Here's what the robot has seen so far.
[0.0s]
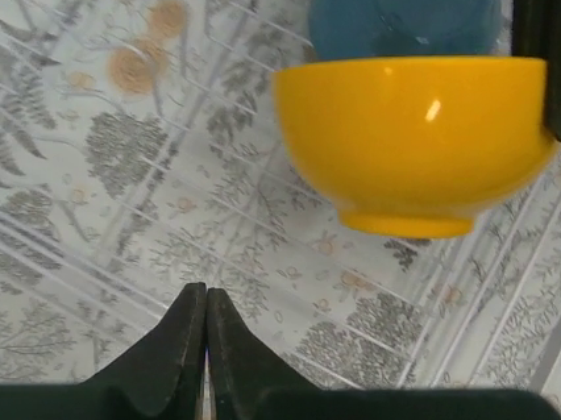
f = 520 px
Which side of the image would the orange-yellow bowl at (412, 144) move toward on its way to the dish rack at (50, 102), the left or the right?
left
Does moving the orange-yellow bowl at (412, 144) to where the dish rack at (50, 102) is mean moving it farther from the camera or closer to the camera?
farther
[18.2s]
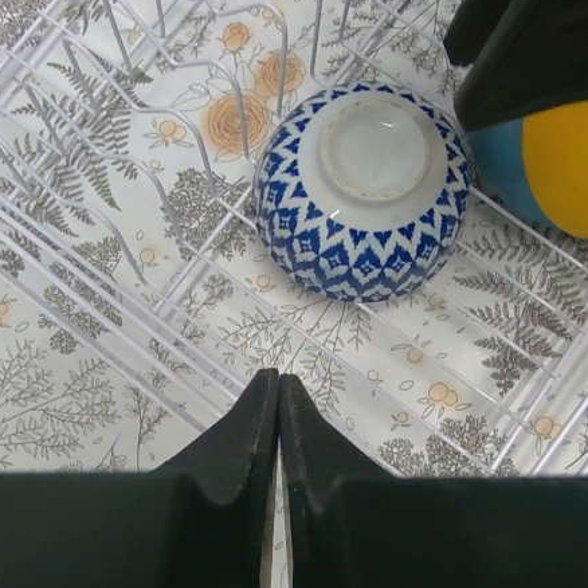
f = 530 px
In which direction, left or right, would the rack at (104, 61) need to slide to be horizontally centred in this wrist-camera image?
right
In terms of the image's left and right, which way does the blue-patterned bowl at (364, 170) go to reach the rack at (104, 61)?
left
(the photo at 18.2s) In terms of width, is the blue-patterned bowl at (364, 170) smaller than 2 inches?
nope
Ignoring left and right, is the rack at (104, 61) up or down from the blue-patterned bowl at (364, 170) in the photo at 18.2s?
up
